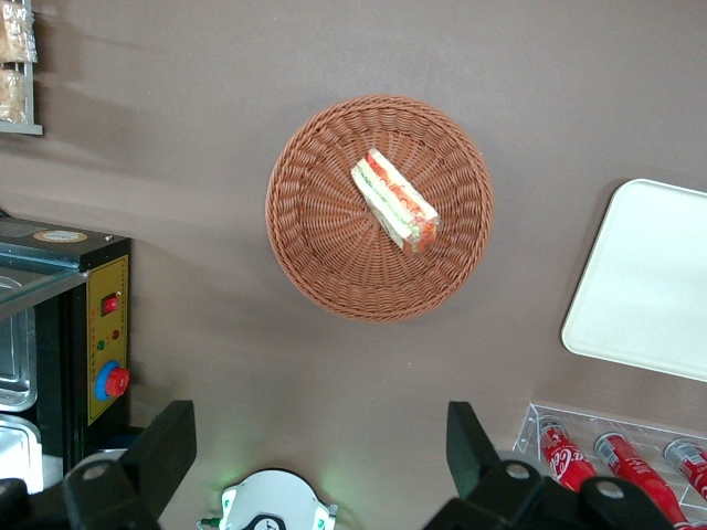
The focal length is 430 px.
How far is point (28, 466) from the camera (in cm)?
61.6
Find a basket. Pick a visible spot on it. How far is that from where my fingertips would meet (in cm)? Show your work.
Where the fingertips would meet: at (324, 408), depth ≈ 16.3 cm
Basket: at (335, 251), depth ≈ 60.9 cm
Ahead = object depth − fingertip depth = 60.9 − 16.3 = 44.6 cm
Right of the fingertips ≈ -1.8 cm
Down from the fingertips ≈ -8.0 cm
Total distance = √(ahead² + right² + down²) = √(44.6² + (-1.8)² + (-8.0)²) = 45.3 cm
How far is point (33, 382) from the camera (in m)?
0.58
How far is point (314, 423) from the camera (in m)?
0.71
